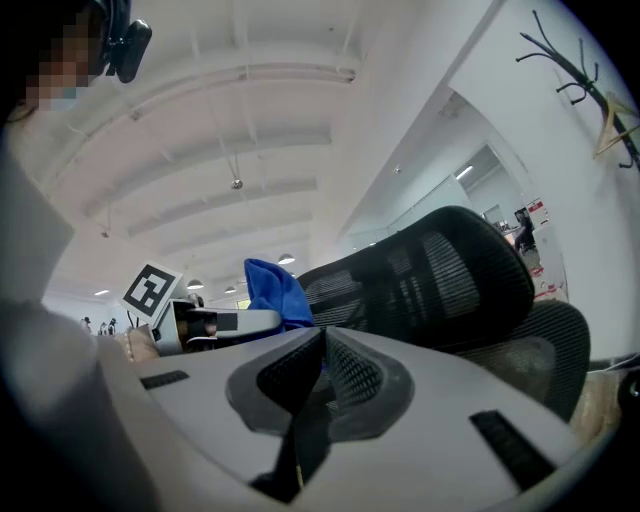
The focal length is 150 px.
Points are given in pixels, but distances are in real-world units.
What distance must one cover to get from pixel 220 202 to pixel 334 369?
4179 mm

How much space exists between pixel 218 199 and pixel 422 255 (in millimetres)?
4140

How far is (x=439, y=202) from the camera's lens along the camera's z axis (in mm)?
2684

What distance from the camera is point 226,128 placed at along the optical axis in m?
1.690

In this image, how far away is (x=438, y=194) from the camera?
2.652 metres

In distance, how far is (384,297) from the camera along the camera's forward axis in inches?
7.50

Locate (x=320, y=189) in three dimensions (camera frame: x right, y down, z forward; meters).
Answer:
(-0.089, -1.593, 3.557)

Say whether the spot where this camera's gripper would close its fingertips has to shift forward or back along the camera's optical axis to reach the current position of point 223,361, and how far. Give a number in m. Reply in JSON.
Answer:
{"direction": "back", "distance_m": 0.051}

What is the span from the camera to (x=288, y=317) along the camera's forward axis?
157 millimetres

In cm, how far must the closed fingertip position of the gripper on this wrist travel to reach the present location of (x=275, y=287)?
9.8

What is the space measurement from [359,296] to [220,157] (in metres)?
3.085

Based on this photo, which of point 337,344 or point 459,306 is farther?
point 459,306

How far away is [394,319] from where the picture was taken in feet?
0.570

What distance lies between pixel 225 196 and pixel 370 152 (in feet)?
10.653

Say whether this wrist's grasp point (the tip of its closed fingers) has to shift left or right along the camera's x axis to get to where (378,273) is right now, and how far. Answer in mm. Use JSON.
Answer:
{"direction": "right", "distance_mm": 84}

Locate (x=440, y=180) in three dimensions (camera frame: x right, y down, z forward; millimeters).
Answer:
(2377, -1508, 2470)

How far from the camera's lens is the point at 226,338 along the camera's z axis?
12.4 centimetres

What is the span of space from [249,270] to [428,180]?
3810mm

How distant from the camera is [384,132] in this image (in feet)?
4.283

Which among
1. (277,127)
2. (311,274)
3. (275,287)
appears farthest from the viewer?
(277,127)

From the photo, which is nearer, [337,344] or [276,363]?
[276,363]

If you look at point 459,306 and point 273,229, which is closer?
point 459,306

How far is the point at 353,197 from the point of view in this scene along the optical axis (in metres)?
2.323

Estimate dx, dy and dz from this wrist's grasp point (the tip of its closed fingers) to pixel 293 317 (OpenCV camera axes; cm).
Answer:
(-2.7, 1.7, 5.3)

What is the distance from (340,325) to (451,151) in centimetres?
356.7

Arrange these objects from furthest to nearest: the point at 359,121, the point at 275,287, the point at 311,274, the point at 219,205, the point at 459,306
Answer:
the point at 219,205
the point at 359,121
the point at 311,274
the point at 275,287
the point at 459,306

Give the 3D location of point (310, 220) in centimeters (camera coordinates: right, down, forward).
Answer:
(-45.2, -112.2, 495.2)
